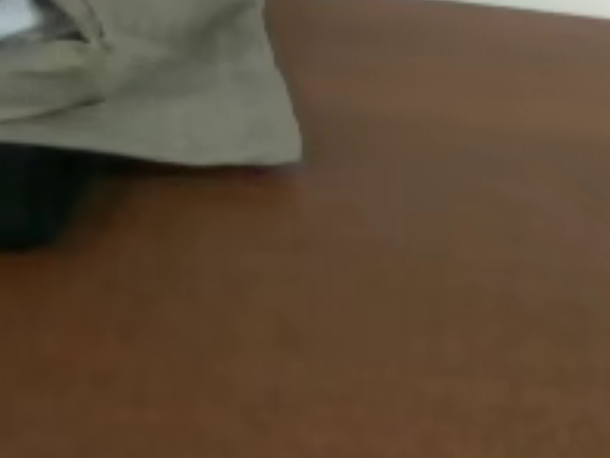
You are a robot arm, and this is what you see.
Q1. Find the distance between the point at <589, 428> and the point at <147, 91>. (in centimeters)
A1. approx 22.6 cm

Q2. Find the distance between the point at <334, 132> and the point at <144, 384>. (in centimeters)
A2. approx 17.7 cm

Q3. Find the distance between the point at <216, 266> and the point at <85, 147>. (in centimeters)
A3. approx 7.1 cm

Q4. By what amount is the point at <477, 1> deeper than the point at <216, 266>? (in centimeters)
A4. It's 22.0 cm farther away.

